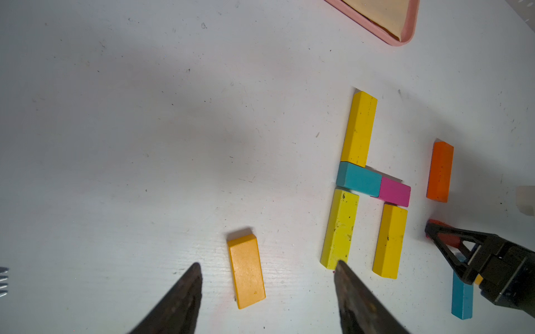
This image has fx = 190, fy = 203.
Query: Width of the amber block at (246, 271) please.
Result: 2.9cm.
Query: How far does the camera sit from the amber block at (246, 271)?
Result: 18.3cm.
